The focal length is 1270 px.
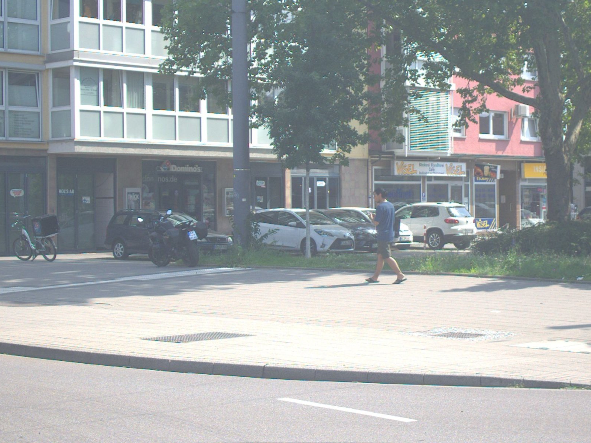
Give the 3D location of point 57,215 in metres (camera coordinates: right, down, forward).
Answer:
(-6.47, -0.17, 34.31)

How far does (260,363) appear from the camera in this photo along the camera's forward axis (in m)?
11.7

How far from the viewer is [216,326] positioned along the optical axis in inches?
604

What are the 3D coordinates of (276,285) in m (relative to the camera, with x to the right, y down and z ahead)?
(-0.31, 1.09, 21.54)

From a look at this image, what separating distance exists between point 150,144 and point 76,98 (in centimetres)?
274

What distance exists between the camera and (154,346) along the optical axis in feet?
42.6

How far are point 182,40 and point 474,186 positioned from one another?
83.3 feet

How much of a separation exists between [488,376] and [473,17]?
89.8ft

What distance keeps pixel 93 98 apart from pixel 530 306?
23903mm

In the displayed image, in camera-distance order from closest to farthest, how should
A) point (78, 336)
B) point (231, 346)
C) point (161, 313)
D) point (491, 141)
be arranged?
point (231, 346), point (78, 336), point (161, 313), point (491, 141)

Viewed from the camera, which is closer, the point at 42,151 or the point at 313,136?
the point at 313,136

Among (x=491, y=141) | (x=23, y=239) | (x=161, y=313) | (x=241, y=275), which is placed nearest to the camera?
(x=161, y=313)

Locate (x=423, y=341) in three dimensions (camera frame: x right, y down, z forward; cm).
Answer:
(140, 130, 1384)

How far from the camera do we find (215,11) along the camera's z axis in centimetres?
3236

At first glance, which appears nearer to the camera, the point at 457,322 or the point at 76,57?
the point at 457,322

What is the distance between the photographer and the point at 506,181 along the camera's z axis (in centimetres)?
5771

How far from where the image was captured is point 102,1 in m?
39.4

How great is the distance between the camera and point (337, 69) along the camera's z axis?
2893 cm

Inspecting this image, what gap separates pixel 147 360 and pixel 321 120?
1681 centimetres

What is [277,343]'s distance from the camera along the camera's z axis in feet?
44.1

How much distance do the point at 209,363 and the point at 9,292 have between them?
10444mm

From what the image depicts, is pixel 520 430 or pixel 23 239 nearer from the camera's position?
pixel 520 430

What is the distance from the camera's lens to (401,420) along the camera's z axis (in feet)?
29.3
